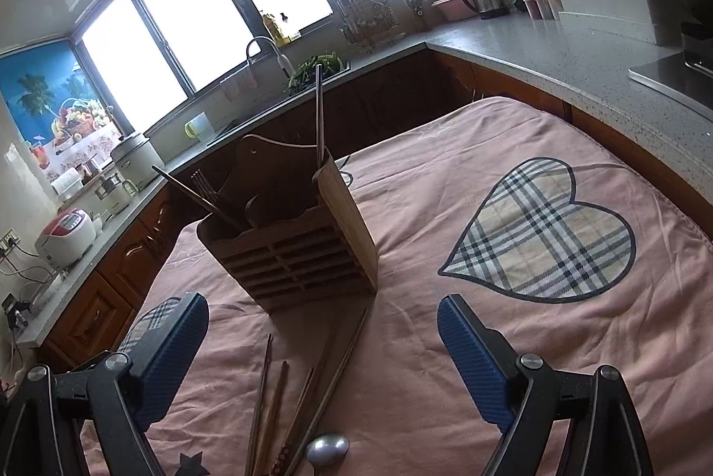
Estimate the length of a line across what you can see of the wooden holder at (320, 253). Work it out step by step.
Physical size: about 12.7 cm
Edges: (262, 191), (316, 299)
Apparent size = sqrt((316 - 262)^2 + (299 - 191)^2) = 121 px
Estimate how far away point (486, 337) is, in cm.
8.1
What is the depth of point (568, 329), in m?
0.165
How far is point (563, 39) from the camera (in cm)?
47.6
